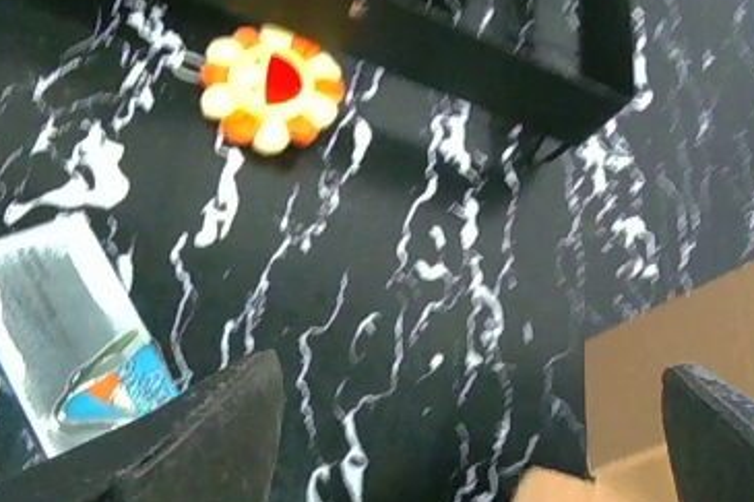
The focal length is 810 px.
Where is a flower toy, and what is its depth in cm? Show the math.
Location: (271, 83)
Edge pixels: (203, 68), (338, 113)
Size in the image = sqrt((338 - 203)^2 + (113 - 68)^2) = 142 px
Real size ≈ 6.6 cm
Depth = focal length * real size / size in the image = 810 * 6.6 / 142 = 37.6 cm
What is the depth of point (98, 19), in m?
0.37
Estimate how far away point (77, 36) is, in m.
0.36
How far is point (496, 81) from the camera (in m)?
0.41
